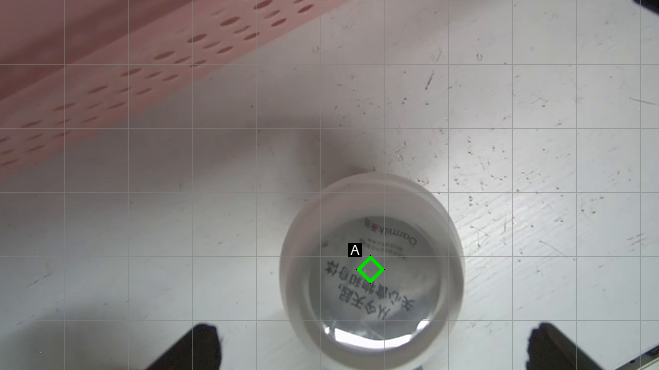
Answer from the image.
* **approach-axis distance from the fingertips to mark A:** 1.0 inches
